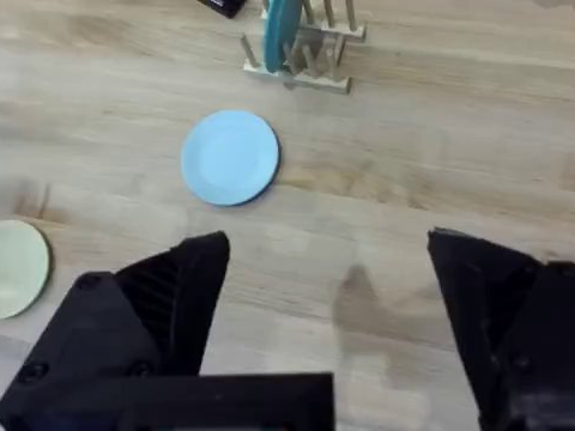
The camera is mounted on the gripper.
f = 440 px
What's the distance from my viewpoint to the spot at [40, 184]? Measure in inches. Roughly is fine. 22
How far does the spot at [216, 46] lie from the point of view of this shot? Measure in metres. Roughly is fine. 0.55
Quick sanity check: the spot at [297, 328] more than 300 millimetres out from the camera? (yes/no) yes
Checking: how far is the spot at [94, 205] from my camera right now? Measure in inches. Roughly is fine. 21
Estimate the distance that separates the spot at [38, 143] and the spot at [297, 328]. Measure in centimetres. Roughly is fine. 40
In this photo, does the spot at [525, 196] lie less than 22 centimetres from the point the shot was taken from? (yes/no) no
